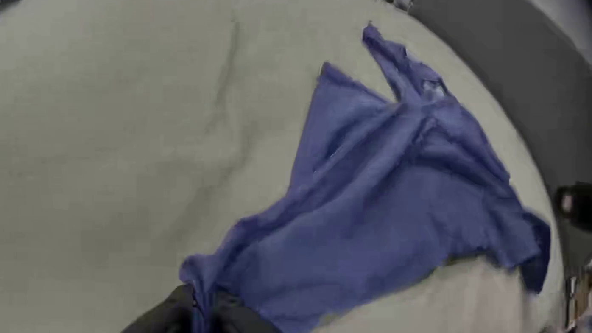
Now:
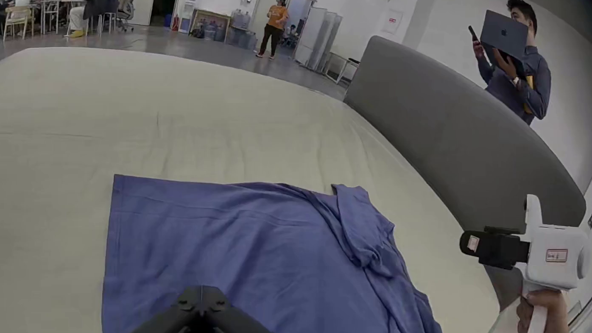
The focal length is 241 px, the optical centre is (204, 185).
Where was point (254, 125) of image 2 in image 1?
[330, 13]
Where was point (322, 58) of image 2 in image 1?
out of view
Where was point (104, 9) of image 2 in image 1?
out of view
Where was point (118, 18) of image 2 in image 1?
out of view
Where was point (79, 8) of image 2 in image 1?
out of view
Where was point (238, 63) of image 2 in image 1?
out of view
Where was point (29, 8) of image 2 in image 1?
out of view
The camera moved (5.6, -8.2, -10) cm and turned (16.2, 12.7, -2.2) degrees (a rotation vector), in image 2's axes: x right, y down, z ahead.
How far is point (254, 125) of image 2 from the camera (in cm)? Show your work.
In image 1: (330, 13)
Lens distortion: too large to triangulate
Depth by eye ≈ 67.5 cm
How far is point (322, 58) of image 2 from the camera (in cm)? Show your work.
In image 1: out of view, so can't triangulate
Depth by eye ≈ 559.9 cm
